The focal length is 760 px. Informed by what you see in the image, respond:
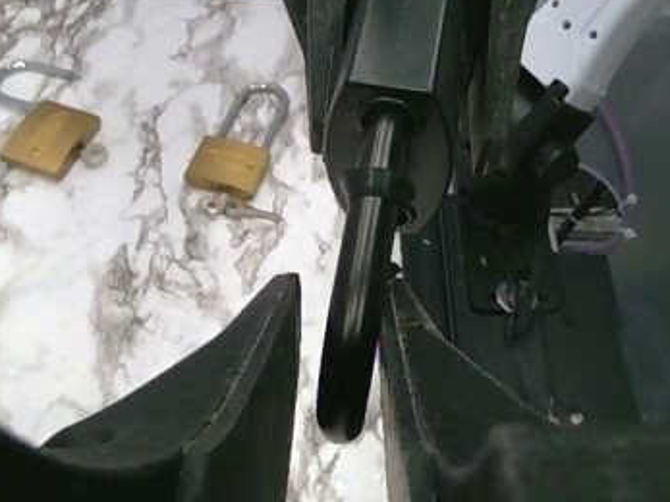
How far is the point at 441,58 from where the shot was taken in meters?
0.13

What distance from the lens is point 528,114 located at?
0.48m

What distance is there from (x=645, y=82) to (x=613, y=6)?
11.44 inches

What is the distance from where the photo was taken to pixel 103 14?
711 mm

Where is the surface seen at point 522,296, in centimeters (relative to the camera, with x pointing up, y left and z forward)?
(-3.3, -13.9, 55.8)

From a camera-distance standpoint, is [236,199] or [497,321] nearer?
[497,321]

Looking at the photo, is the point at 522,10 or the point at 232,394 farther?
the point at 522,10

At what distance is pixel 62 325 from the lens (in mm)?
531

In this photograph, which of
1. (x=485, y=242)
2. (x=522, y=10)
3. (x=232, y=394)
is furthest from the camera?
(x=485, y=242)

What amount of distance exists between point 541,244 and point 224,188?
0.824ft

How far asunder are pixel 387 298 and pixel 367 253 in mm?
13

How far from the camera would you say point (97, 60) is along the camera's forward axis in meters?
0.68

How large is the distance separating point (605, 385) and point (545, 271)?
9.5 centimetres

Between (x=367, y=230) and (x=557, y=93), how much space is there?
15.23 inches

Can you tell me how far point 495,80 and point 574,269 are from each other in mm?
453

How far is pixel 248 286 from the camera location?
0.56 m

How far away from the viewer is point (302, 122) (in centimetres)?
65.1

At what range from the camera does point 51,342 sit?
0.52 m

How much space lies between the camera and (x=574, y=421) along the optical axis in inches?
20.01

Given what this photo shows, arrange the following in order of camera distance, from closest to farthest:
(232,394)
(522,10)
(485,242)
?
(232,394) → (522,10) → (485,242)

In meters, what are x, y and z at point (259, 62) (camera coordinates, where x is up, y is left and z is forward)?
(0.173, 0.069, 0.690)

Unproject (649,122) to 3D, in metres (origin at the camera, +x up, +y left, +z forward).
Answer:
(0.119, -0.291, 0.678)
